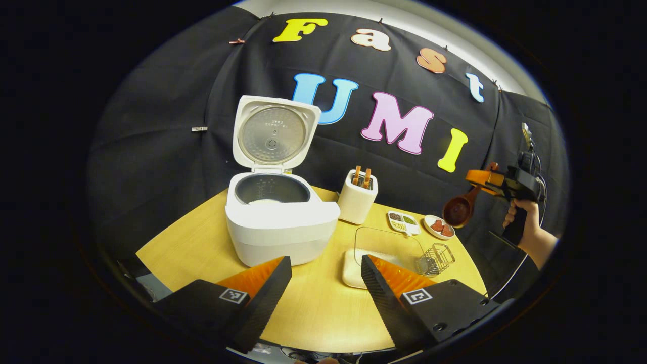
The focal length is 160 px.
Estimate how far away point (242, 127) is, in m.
0.382
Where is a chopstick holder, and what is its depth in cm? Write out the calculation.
Position in the image: (357, 197)
Opposite edges: (341, 189), (373, 201)
Size in the image = √((373 - 341)² + (201 - 189)²) = 34 px
True size ≈ 12.5 cm
Depth = focal length × true size / size in the image = 160 × 12.5 / 34 = 58.8 cm
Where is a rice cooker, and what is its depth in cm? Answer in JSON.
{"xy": [280, 222], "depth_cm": 25.3}
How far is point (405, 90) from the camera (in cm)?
60.8
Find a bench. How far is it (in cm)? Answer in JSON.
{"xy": [313, 308], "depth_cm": 24.9}
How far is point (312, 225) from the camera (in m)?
0.271
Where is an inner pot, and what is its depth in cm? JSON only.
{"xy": [270, 189], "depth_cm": 51.4}
